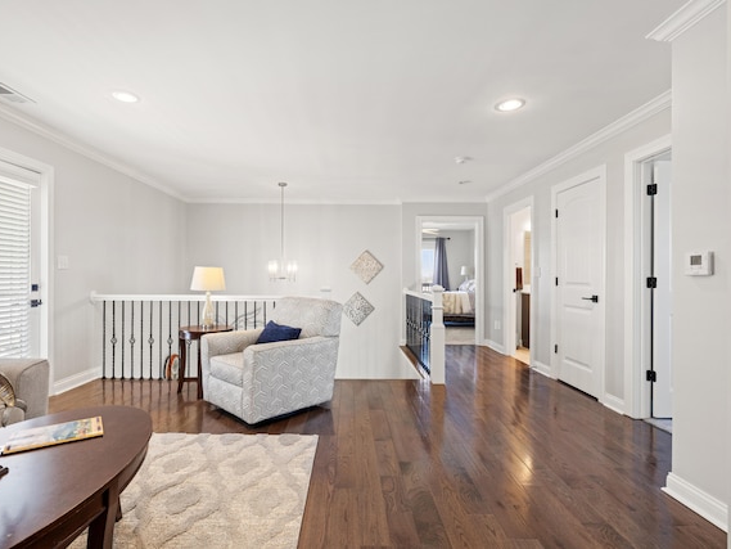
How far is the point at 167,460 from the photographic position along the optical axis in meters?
2.30

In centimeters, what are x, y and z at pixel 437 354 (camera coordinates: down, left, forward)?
(83, -75, 406)

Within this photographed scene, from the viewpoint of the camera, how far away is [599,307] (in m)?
3.67

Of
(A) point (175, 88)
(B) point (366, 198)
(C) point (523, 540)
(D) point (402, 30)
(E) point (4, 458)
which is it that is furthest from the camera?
(B) point (366, 198)

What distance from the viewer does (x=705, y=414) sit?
195 centimetres

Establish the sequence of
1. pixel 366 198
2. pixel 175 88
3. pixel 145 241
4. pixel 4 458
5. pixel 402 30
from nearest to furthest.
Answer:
pixel 4 458 → pixel 402 30 → pixel 175 88 → pixel 145 241 → pixel 366 198

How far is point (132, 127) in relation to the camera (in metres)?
3.34

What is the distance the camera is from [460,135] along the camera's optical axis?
11.9 ft

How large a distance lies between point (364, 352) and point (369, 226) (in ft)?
7.16

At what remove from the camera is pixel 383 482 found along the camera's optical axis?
7.02 ft

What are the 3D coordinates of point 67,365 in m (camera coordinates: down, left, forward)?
(0.90, 2.93, 3.66)

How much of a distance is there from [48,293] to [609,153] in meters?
5.25

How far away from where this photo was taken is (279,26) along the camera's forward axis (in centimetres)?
201

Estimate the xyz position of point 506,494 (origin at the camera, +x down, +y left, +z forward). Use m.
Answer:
(1.16, -0.75, 2.07)

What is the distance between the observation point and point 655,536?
5.79ft

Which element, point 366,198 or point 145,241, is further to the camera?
point 366,198

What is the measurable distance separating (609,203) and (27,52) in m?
4.47

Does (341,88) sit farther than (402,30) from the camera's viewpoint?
Yes

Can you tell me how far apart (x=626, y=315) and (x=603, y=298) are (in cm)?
32

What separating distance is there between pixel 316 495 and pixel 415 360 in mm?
3298

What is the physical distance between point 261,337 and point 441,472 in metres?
1.78

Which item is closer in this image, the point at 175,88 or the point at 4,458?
the point at 4,458

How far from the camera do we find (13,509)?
41.4 inches
